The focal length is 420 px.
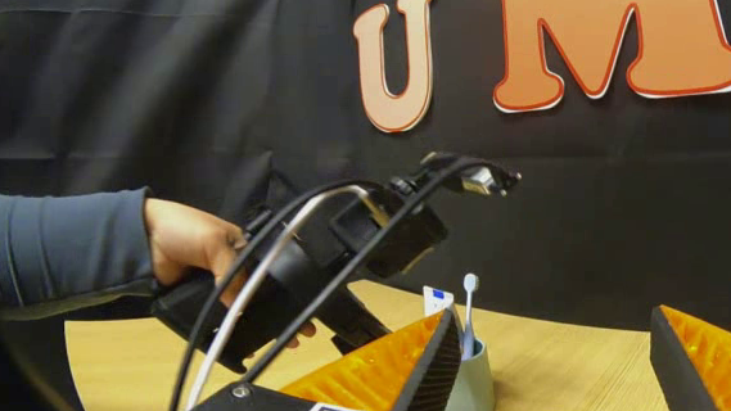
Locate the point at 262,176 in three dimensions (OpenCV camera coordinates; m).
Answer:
(-0.284, -0.074, 1.096)

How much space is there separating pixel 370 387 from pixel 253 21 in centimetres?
111.3

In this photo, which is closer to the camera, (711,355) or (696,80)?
(711,355)

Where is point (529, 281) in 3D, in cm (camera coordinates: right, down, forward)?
(24.8, 14.3, 60.8)

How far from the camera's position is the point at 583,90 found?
1.401 feet

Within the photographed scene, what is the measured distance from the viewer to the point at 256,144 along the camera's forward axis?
1.077 metres

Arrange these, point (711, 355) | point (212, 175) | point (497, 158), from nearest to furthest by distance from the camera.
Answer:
1. point (711, 355)
2. point (497, 158)
3. point (212, 175)

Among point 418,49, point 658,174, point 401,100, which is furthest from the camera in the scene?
point 401,100

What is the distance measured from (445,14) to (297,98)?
51.0 centimetres

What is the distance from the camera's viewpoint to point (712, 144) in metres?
0.316

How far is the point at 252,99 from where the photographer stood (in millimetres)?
1049

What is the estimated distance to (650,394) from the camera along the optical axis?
0.338 meters

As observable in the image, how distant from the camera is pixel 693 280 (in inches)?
15.16

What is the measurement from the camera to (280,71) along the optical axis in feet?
3.376

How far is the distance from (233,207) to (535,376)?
86.2 cm

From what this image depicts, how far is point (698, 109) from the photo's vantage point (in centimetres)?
31.7

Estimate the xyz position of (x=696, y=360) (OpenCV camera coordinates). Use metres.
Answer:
(0.086, 0.057, 0.084)

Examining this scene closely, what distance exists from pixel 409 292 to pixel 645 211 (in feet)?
1.886

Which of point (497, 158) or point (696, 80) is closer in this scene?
point (696, 80)

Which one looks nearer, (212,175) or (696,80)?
(696,80)

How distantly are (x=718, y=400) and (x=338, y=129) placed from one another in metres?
0.929

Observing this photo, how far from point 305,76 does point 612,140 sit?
784mm

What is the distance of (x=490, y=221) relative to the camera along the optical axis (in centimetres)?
63.5
